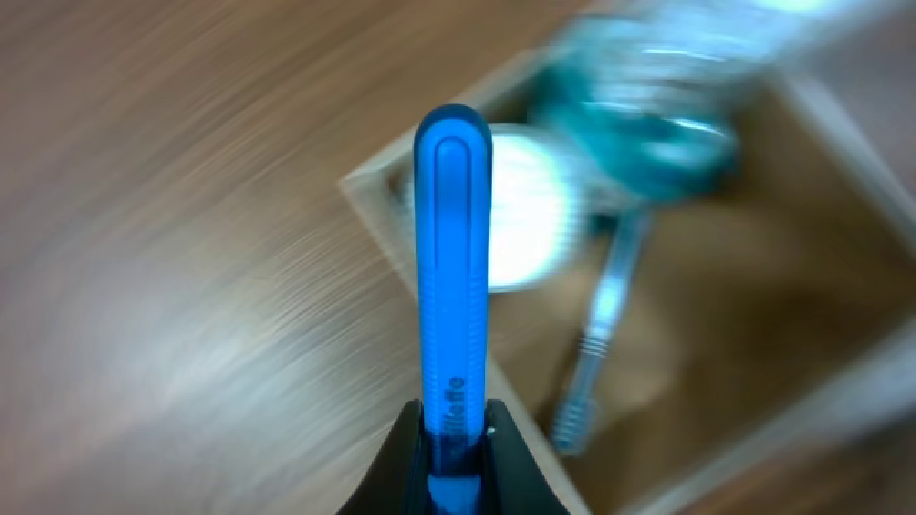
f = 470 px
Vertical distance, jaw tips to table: 198 millimeters.
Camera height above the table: 296 millimeters.
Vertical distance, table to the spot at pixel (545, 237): 79 millimeters.
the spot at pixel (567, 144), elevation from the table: 81 millimeters.
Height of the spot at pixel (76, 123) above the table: 0 millimeters.
